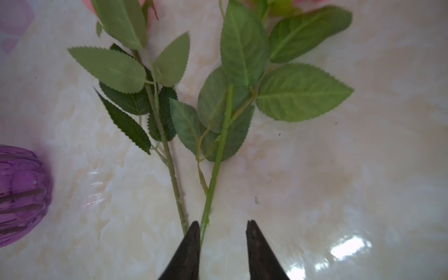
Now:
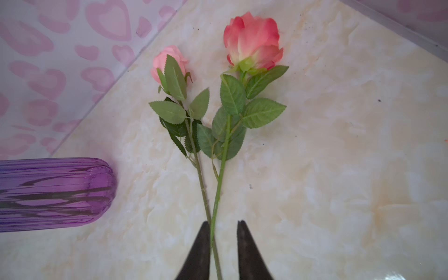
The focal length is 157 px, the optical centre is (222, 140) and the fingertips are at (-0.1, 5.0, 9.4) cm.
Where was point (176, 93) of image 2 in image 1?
[125, 35]
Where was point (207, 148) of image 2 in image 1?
[189, 139]
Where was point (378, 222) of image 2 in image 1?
out of view
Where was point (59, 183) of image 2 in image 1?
out of view
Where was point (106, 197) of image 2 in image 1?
[36, 204]
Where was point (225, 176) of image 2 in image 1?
[217, 186]
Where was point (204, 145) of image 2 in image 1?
[185, 133]
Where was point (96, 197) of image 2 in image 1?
[22, 206]
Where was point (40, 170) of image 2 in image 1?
out of view
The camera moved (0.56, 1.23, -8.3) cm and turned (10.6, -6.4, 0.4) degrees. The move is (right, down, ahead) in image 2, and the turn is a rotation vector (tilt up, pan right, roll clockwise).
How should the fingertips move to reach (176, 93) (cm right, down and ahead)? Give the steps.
Same point in image 1: (125, 35)
Lens distortion: small
Corrected for the turn = (125, 35) rotated by (-10.6, 6.4, -0.4) degrees = (155, 78)
Shift in x = 155 - 176 = -21 px
Pixels from centre = 155 - 222 = -67 px
Depth = (focal length × move right - pixels from centre × move ahead) / shift = (157 × 0.56 - (-67) × (-8.3)) / (-21) = (87.92 - 556.1) / (-21) = -468.18 / (-21) = 22.3 cm
Right of the camera ≈ -6.5 cm
Down from the camera ≈ -6.3 cm
From the fingertips = (right, down, depth) - fingertips = (-6.5, -6.3, 22.3) - (-0.1, 5.0, 9.4) = (-6.4, -11.3, 12.9) cm
Between the fingers? no
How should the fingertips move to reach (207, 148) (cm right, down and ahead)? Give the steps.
Same point in image 1: (189, 139)
Lens distortion: small
Corrected for the turn = (189, 139) rotated by (-10.6, 6.4, -0.4) degrees = (207, 168)
Shift in y = 168 - 148 = 20 px
Pixels from centre = 168 - 140 = 28 px
Depth = (focal length × move down - pixels from centre × move ahead) / shift = (157 × 1.23 - 28 × (-8.3)) / 20 = (193.11 - (-232.4)) / 20 = 425.51 / 20 = 21.3 cm
Right of the camera = (x - centre x) × depth / focal length = (207 - 222) × 21.3 / 157 = -2.0 cm
Down from the camera = (y - centre y) × depth / focal length = (148 - 140) × 21.3 / 157 = 1.1 cm
From the fingertips = (right, down, depth) - fingertips = (-2.0, 1.1, 21.3) - (-0.1, 5.0, 9.4) = (-1.9, -3.9, 11.9) cm
Between the fingers? no
